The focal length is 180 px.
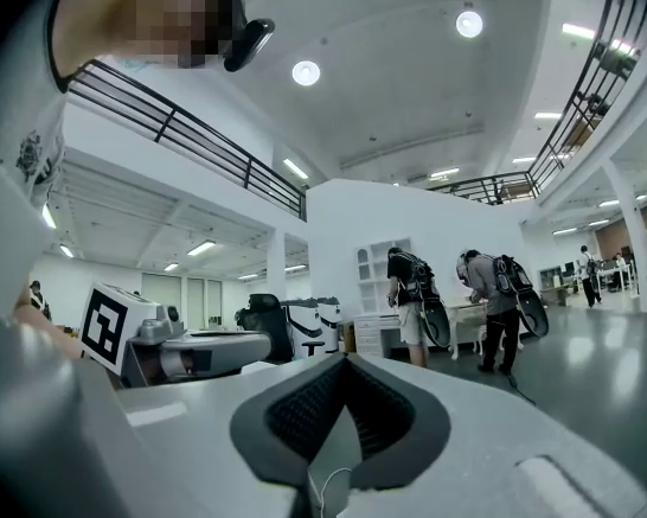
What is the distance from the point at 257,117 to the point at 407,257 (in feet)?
13.721

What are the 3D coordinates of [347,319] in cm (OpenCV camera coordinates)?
(38.9, 99.8, 282.9)

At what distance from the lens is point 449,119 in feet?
12.146

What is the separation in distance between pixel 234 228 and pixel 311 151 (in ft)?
10.078

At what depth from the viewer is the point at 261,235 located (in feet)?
12.708

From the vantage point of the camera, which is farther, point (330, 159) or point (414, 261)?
point (330, 159)

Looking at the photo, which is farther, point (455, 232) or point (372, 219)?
point (372, 219)

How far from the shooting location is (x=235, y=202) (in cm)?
239.8

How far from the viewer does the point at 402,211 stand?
275.5cm

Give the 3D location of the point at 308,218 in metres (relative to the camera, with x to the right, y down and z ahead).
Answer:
(-0.322, -0.858, 3.792)

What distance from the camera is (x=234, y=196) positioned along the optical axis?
7.797ft

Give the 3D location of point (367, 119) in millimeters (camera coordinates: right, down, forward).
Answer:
(1158, -4002, 4291)

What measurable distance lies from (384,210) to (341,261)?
1.160 metres

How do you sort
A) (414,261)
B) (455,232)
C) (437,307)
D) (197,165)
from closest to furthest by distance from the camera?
1. (437,307)
2. (414,261)
3. (197,165)
4. (455,232)

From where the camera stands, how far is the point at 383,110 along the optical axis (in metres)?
3.960

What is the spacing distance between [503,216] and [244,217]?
13.371 ft

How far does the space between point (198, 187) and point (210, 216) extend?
999mm

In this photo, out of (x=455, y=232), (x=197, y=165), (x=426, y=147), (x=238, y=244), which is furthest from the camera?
(x=426, y=147)

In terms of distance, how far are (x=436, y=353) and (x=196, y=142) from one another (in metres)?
4.620

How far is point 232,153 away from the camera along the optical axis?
8.737 ft

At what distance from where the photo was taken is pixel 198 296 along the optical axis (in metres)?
6.339

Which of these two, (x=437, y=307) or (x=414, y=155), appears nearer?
(x=437, y=307)

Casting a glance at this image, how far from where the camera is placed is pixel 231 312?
6617 millimetres
